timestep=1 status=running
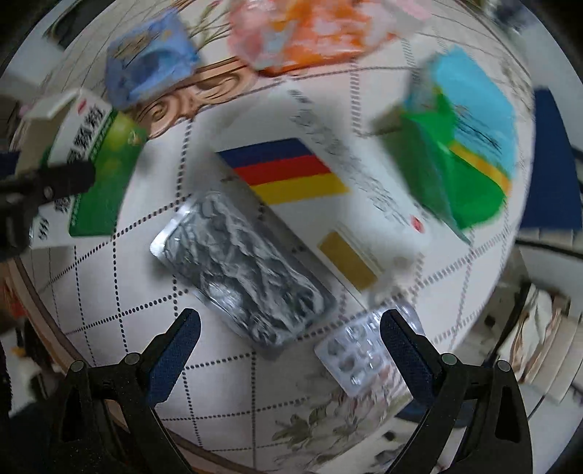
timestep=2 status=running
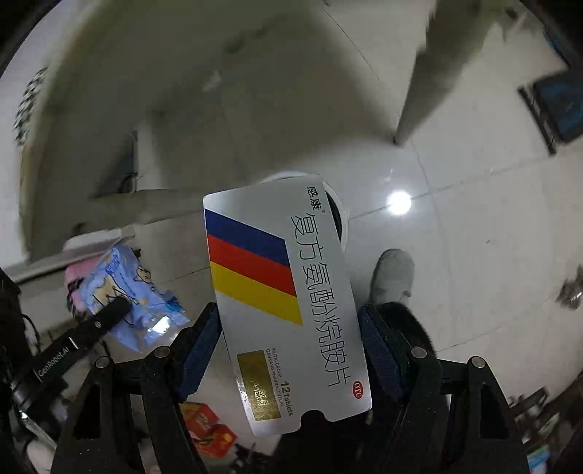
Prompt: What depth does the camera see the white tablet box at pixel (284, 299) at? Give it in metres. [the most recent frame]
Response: 0.109 m

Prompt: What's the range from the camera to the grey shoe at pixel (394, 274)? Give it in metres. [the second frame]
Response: 0.610 m

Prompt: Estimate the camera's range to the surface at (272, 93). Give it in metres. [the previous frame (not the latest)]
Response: 0.143 m

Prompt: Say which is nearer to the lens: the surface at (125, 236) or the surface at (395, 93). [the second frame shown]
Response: the surface at (395, 93)

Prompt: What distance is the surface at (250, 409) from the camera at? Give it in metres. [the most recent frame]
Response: 0.099 m

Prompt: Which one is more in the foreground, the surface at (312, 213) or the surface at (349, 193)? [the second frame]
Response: the surface at (312, 213)

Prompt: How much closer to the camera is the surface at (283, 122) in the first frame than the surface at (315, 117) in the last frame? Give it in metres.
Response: 0.486 m

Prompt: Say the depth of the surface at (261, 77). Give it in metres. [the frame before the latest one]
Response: 0.144 m

